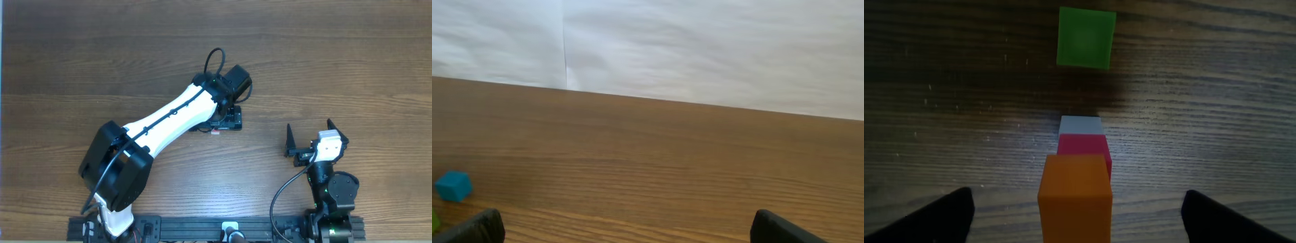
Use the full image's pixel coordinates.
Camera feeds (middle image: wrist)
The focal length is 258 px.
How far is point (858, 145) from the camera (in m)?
0.49
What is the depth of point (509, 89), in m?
0.63
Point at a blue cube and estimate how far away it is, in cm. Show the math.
Pixel: (453, 186)
Edge pixels: (453, 171), (453, 201)
Size in pixels = 201 - 171 = 30 px
Physical size ~ 3.8 cm
Distance = focal length * physical size / size in pixels = 258 * 3.8 / 30 = 32.7 cm
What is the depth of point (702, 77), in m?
0.59
